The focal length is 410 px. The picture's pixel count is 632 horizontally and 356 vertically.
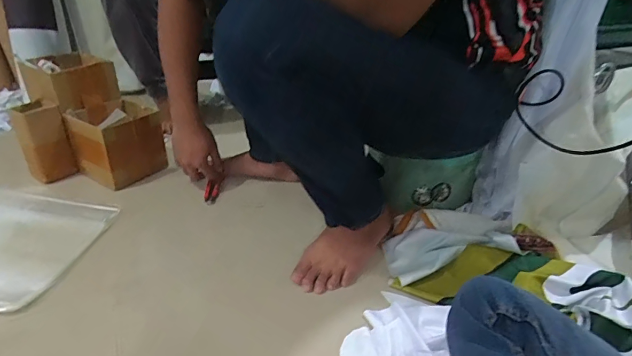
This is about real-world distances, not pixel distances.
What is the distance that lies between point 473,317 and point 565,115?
1.435 ft

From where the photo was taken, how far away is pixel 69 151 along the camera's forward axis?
0.94 metres

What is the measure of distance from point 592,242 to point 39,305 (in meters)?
1.02

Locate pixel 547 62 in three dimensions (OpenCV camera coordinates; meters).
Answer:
(0.414, -0.206, 0.721)

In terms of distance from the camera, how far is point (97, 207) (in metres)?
0.86

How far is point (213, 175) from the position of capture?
94.1 cm

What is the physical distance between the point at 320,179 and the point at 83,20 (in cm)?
98.5

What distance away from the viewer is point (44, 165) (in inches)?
36.20

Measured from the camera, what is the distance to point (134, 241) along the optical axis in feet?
2.62

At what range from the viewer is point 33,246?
780mm

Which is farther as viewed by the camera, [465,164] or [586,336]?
[465,164]

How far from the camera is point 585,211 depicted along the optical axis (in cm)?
83.4

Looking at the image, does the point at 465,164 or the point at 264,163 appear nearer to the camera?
the point at 465,164

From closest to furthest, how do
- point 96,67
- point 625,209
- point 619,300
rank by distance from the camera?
point 619,300, point 625,209, point 96,67

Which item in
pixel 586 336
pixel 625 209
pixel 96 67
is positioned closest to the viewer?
pixel 586 336

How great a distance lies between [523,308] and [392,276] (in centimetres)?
31.0

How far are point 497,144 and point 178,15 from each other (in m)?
0.66

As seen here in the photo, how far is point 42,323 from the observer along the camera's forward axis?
0.64 meters

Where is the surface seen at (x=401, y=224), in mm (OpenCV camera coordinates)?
(176, 95, 836)

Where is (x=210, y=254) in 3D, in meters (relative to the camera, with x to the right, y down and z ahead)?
(-0.215, 0.156, 0.834)

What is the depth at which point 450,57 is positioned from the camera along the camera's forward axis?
0.66 metres

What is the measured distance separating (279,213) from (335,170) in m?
0.17
